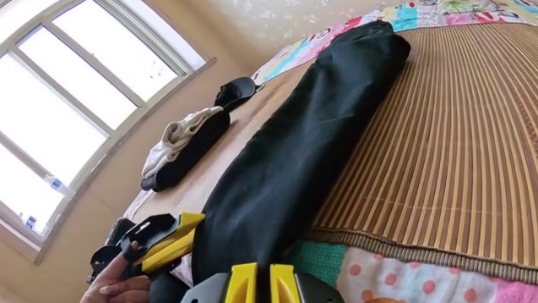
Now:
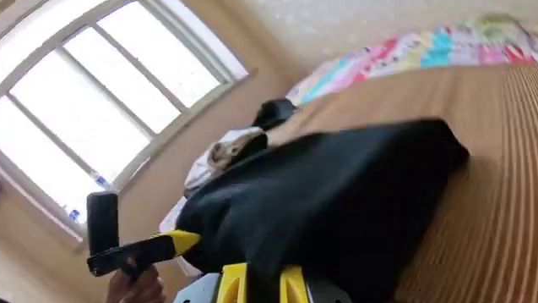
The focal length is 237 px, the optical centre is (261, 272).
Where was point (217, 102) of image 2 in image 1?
[174, 94]
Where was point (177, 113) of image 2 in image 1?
[134, 108]
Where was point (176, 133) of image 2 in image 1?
[132, 127]
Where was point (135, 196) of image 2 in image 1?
[92, 196]
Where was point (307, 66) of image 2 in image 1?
[267, 52]
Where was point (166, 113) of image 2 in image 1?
[123, 109]
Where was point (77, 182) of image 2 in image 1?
[31, 187]
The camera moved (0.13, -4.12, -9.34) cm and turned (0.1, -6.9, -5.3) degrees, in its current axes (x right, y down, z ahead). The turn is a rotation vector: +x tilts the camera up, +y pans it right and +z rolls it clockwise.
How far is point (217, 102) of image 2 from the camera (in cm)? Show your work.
In image 1: (174, 94)
Lens distortion: too large to triangulate
Depth ≈ 148.9 cm
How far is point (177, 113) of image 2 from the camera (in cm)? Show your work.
In image 1: (134, 108)
Lens distortion: too large to triangulate
Depth ≈ 153.9 cm
